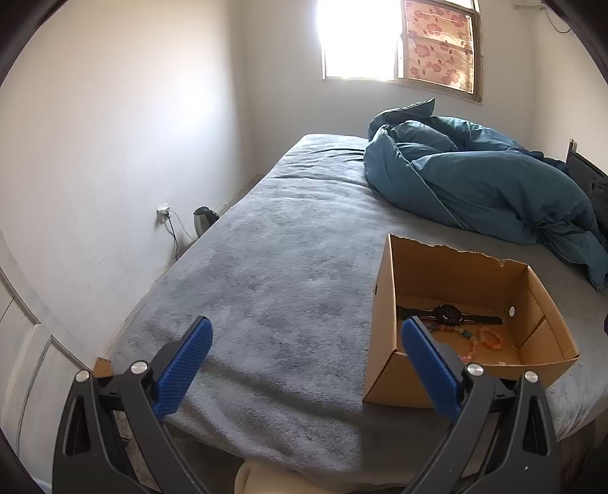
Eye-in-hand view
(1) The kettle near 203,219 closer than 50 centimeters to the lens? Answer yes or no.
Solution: No.
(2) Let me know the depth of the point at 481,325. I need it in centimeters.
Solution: It's 31.8 centimeters away.
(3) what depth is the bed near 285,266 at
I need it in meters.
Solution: That's 0.436 meters.
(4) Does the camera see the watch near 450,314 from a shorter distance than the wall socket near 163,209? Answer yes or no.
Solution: Yes.
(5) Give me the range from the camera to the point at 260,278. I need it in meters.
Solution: Approximately 0.411 meters.
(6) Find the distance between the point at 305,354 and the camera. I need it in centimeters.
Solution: That's 28.9 centimeters.
